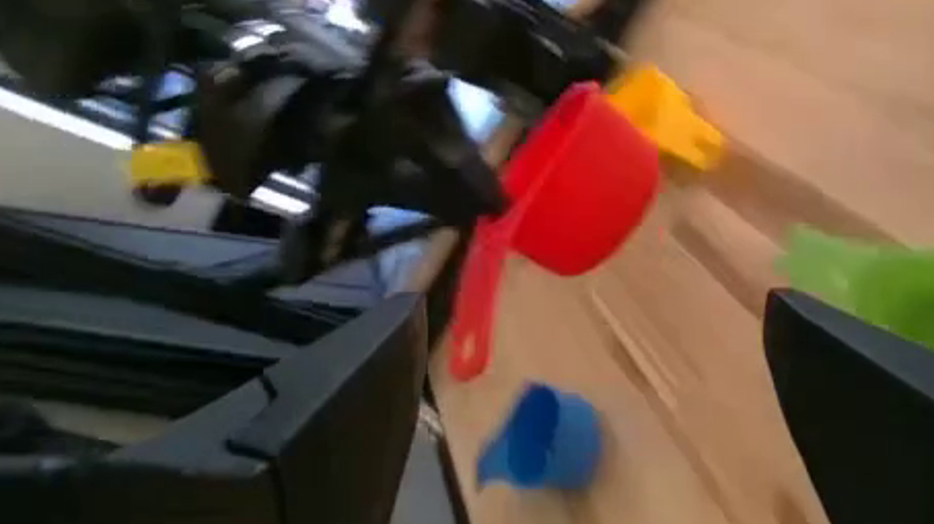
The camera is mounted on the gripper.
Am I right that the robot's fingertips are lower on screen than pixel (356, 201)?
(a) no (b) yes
b
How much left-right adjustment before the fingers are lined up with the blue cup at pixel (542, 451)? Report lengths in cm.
1.0 centimeters left.
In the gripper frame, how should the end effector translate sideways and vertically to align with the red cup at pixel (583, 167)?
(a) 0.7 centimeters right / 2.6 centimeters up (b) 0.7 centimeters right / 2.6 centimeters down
b
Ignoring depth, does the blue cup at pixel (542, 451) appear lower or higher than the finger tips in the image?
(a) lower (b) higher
a
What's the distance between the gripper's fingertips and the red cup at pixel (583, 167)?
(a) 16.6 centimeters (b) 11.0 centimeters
a
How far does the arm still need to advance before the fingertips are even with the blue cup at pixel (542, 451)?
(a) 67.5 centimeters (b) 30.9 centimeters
b
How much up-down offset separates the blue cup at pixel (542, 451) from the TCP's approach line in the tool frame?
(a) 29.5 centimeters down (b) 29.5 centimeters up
a
